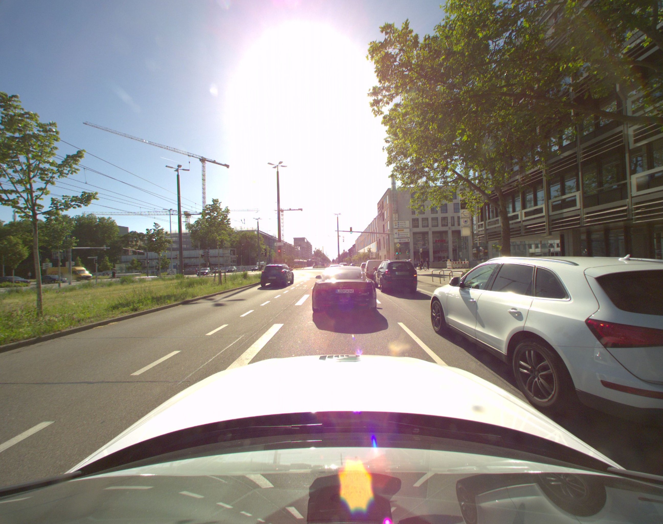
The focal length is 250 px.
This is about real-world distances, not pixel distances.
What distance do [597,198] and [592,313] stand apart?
66.6 feet

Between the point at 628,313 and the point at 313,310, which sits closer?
the point at 628,313

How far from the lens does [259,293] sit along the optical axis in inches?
524

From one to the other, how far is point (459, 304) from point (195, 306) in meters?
8.96

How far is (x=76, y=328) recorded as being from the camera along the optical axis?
5831 mm

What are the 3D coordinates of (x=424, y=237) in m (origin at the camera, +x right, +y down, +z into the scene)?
(24.81, -6.41, 69.22)

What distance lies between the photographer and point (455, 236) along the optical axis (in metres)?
68.7

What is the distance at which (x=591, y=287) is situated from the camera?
2.30 metres

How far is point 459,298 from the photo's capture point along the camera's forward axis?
4388mm

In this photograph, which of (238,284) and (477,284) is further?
(238,284)

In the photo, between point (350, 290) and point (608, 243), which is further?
point (608, 243)

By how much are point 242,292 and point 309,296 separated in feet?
14.7

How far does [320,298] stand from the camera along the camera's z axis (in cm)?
690

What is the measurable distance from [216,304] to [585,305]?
1042cm

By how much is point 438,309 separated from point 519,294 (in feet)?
7.70

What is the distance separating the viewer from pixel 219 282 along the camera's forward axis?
55.7 ft

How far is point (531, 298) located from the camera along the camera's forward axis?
9.35 ft

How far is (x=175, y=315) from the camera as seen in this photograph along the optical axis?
7630 millimetres

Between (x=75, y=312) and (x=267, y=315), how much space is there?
5601 millimetres

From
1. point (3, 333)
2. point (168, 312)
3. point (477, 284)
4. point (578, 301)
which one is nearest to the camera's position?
point (578, 301)

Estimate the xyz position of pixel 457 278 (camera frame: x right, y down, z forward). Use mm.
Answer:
(2240, 322, 4592)

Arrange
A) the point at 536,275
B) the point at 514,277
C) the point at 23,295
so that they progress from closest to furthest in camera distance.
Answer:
the point at 536,275 → the point at 514,277 → the point at 23,295

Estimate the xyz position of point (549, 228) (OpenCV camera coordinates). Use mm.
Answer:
(15632, -2346, 18149)
